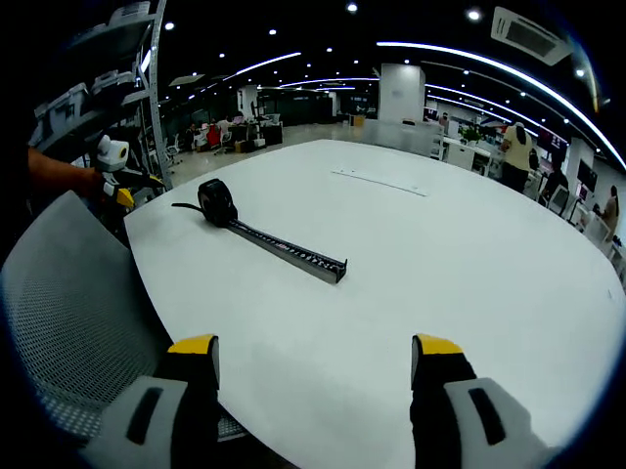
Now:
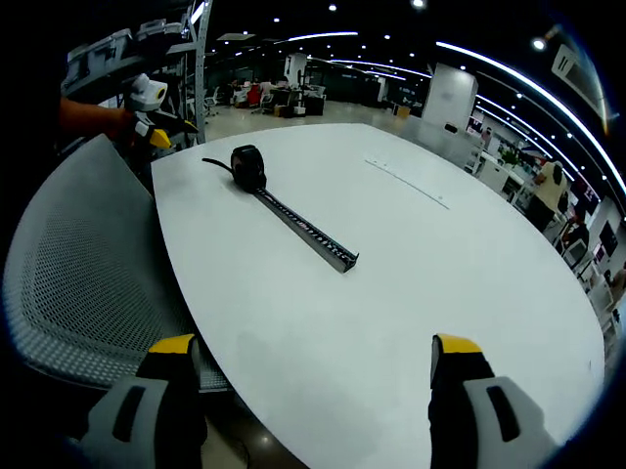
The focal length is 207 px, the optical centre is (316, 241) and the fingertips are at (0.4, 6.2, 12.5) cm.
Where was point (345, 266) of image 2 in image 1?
[336, 276]
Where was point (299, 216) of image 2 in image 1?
[277, 238]
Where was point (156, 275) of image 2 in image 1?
[145, 326]
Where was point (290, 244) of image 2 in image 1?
[274, 268]
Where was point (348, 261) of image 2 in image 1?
[338, 270]
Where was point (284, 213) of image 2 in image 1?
[261, 239]
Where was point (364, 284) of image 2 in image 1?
[357, 290]
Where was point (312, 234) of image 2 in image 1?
[294, 253]
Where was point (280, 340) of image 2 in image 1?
[281, 361]
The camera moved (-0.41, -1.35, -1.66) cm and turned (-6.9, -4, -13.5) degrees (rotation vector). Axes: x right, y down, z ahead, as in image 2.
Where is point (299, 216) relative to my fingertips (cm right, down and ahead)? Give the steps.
In image 1: (277, 238)
Lens distortion: small
Without the rotation = (277, 238) rotated by (6.9, 4, 13.5) degrees = (296, 206)
Shift in y = 206 − 216 = -10 px
Pixels from centre = 206 − 241 = -35 px
Depth = (focal length × move down − pixels from centre × move ahead) / shift = (207 × (-1.35) − (-35) × (-1.66)) / (-10) = (-279.45 − 58.1) / (-10) = -337.55 / (-10) = 33.8 cm
Right of the camera = (x − centre x) × depth / focal length = (299 − 316) × 33.8 / 207 = -2.8 cm
Down from the camera = (y − centre y) × depth / focal length = (216 − 241) × 33.8 / 207 = -4.1 cm
From the fingertips = (right, down, depth) − fingertips = (-2.8, -4.1, 33.8) − (0.4, 6.2, 12.5) = (-3.2, -10.3, 21.3) cm
Is that point where the fingertips would close? no
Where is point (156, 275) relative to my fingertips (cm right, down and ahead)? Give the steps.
In image 1: (145, 326)
Lens distortion: too large to triangulate
Depth ≈ 23.1 cm
Right of the camera ≈ -23.1 cm
Down from the camera ≈ 4.8 cm
From the fingertips = (right, down, depth) − fingertips = (-23.1, 4.8, 23.1) − (0.4, 6.2, 12.5) = (-23.5, -1.4, 10.6) cm
Is that point where the fingertips would close? no
